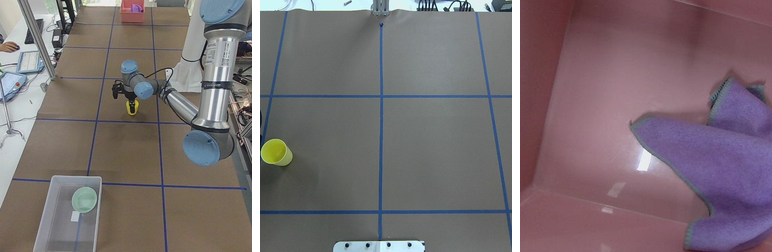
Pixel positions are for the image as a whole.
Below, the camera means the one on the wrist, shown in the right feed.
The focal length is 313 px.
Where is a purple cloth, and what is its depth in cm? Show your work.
Position in the image: (740, 174)
Opposite edges: (709, 111), (766, 236)
Apparent size = √((766 - 709)² + (236 - 111)²) = 137 px
Actual size ≈ 13.5 cm
Depth = focal length × actual size / apparent size = 313 × 13.5 / 137 = 30.8 cm
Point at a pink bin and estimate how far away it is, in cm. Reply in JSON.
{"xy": [615, 49], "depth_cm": 31.0}
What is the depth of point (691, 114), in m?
0.317
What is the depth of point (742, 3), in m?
0.273
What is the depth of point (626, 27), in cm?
30.9
